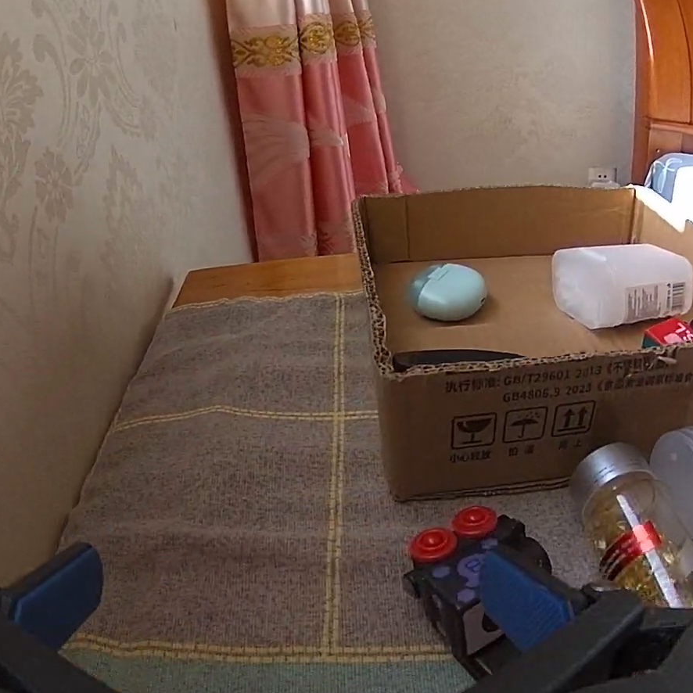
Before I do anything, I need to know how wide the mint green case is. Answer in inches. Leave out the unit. 2.1
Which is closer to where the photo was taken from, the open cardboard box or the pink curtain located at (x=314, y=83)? open cardboard box
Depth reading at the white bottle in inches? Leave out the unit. 12.3
